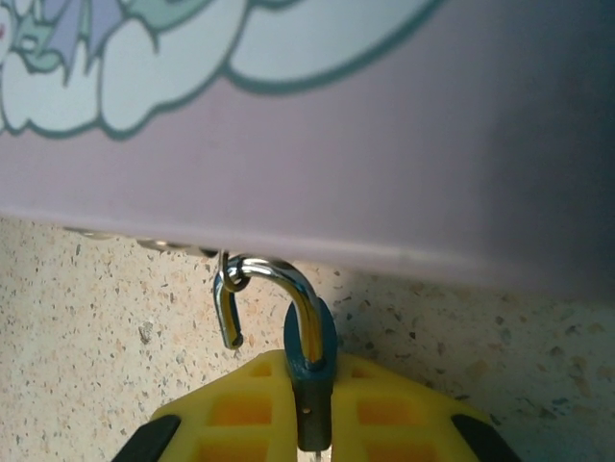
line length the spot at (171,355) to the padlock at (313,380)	3.2 in
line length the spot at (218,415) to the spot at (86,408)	5.1 in
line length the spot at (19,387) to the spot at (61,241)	3.2 in
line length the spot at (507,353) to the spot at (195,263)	3.9 in
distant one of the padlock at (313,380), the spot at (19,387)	The spot at (19,387)
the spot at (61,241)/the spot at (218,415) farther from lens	The spot at (61,241)
